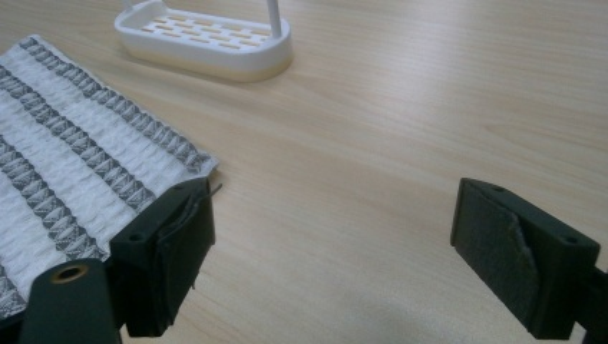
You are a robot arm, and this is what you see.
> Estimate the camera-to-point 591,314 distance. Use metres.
About 0.063 m.
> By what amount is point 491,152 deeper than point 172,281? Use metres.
About 0.115 m.
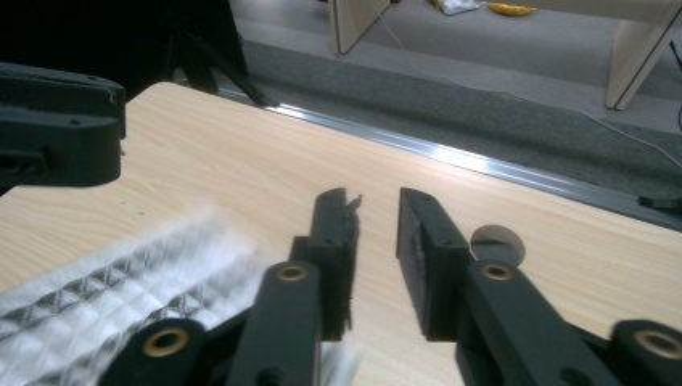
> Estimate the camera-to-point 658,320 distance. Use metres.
About 0.278 m.
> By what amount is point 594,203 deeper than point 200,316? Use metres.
About 0.716 m.
